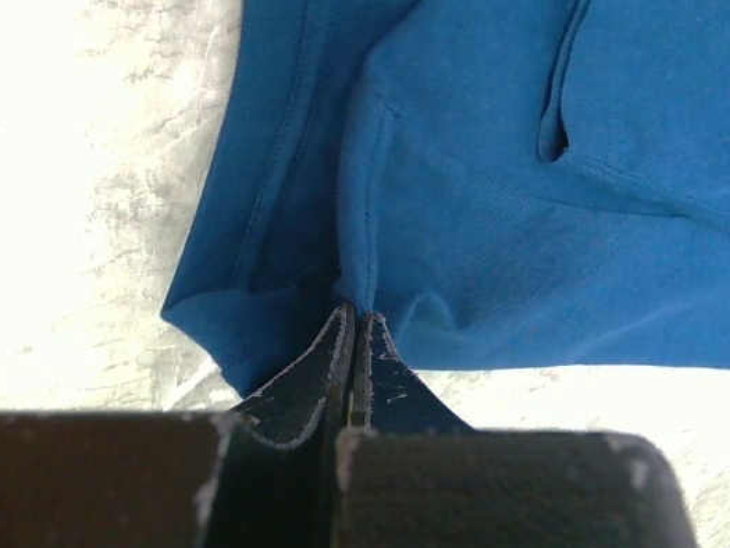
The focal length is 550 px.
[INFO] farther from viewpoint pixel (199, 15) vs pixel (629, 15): Pixel (629, 15)
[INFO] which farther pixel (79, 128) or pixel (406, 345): Pixel (406, 345)
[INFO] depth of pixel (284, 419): 3.0 inches
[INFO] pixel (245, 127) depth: 6.4 inches
